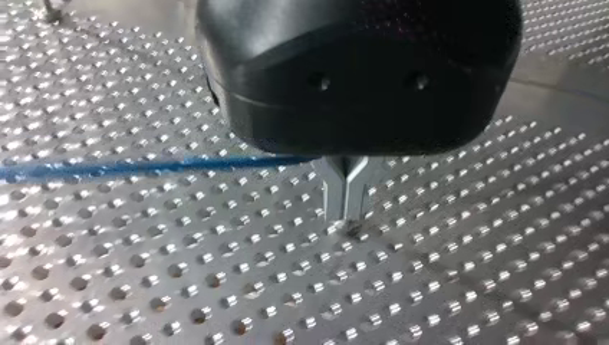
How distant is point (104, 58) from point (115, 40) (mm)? Approx. 28 mm.
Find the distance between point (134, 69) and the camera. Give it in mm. Approx. 338 mm.
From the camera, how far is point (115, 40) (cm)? Approx. 36.2 cm.
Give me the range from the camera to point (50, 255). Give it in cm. Approx. 22.0 cm.
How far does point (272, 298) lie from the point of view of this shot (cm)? Approx. 21.7 cm.
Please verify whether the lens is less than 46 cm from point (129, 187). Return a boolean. True
